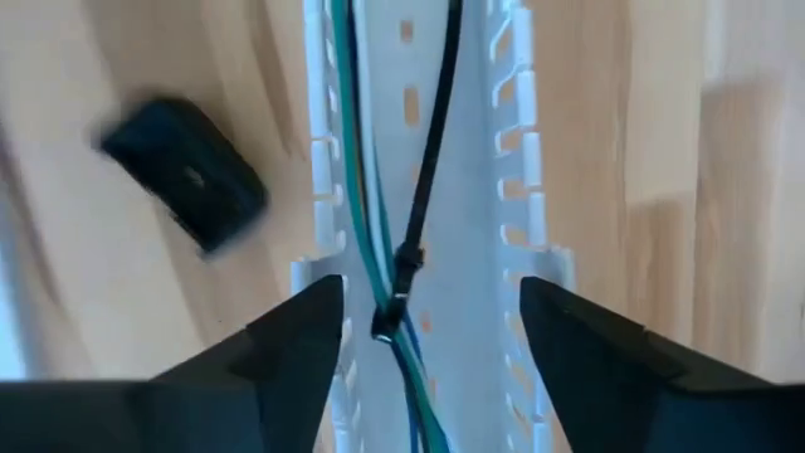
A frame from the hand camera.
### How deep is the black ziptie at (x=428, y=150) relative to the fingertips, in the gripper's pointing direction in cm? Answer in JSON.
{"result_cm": 8.5}

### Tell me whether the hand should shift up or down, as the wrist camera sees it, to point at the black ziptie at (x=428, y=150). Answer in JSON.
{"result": "up"}

